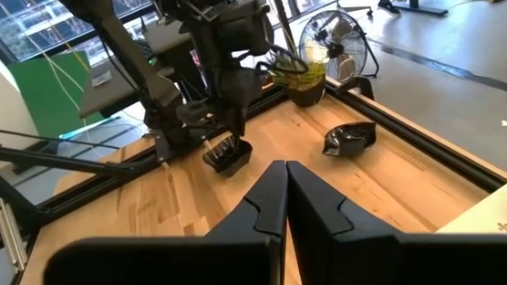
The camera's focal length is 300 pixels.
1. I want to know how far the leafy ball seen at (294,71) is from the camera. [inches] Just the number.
25.4
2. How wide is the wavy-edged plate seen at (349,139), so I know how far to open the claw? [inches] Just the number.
3.4
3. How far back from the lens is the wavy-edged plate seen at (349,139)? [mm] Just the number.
516
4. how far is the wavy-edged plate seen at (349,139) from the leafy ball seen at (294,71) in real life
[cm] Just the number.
20.7
